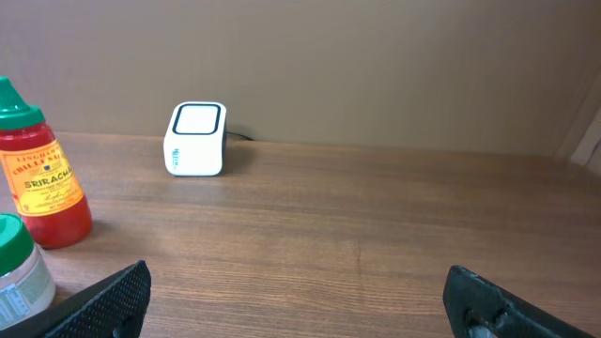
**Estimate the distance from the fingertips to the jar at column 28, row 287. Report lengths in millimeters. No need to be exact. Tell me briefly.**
approx 268 mm

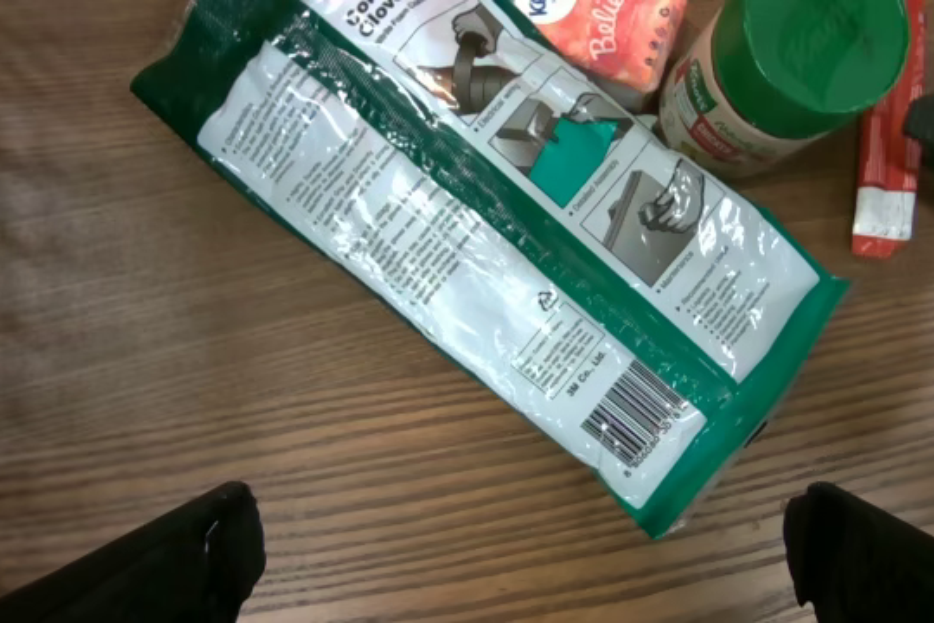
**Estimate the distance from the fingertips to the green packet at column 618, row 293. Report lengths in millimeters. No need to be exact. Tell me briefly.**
approx 140 mm

